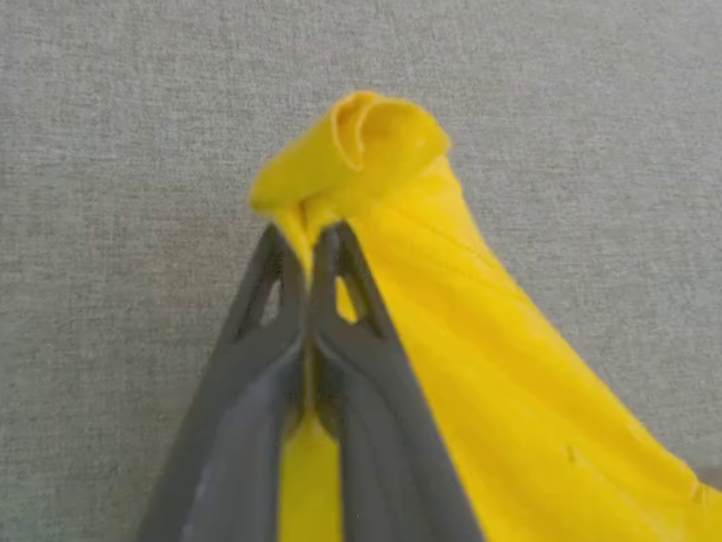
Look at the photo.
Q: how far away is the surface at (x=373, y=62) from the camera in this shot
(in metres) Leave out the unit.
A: 0.202
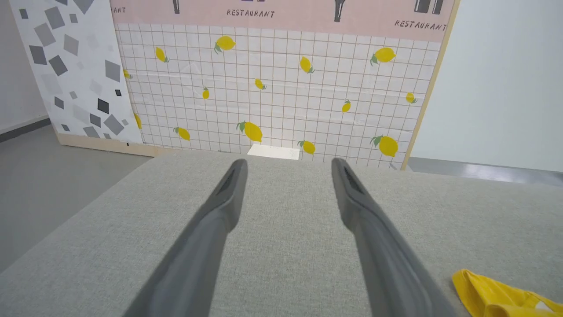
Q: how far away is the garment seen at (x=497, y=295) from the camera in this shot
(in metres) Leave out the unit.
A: 0.185
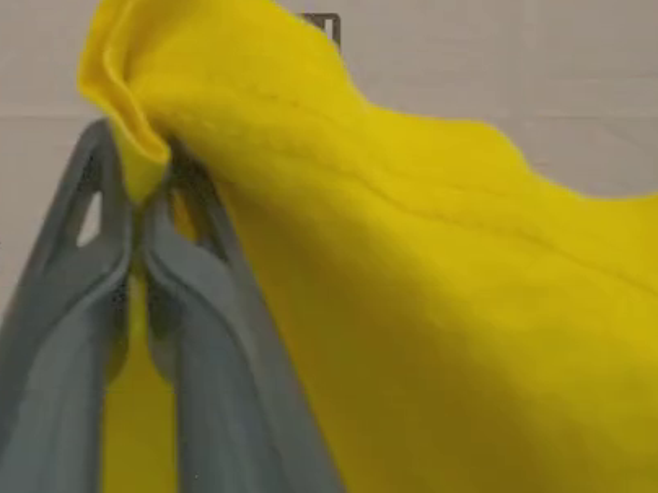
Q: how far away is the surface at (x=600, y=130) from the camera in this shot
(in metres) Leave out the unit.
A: 0.589
